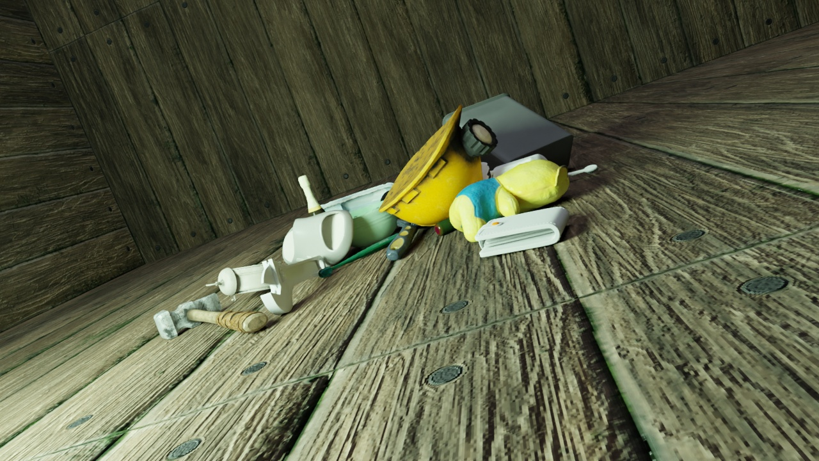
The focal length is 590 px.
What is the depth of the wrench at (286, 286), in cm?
100.2
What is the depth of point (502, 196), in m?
0.928
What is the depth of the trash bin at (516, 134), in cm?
129.1
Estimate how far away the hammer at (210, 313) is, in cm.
97.0
